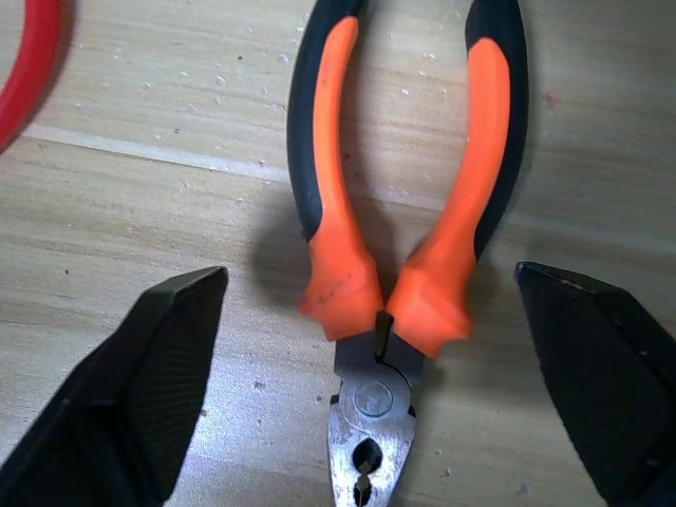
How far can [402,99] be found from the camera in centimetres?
11.4

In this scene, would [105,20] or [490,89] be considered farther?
[105,20]

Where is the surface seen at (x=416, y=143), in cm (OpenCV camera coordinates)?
(2.3, -3.1, 11.4)

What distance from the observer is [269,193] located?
11.7cm

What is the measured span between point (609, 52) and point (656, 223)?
0.048m

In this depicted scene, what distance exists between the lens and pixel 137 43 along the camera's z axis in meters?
0.119

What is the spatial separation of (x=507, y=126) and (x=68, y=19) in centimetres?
12.8

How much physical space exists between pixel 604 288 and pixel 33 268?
144 millimetres

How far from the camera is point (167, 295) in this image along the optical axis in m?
0.075

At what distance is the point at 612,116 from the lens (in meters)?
0.111

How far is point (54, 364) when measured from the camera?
119mm

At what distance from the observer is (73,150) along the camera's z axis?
0.120 metres

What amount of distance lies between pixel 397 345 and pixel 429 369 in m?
0.019

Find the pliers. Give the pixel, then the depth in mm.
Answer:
(438, 258), 96 mm

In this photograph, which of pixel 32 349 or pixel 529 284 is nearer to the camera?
pixel 529 284

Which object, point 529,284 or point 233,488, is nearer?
point 529,284

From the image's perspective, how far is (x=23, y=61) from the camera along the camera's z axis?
0.116 m

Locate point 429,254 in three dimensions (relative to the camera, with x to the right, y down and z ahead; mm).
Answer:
(23, 0, 97)
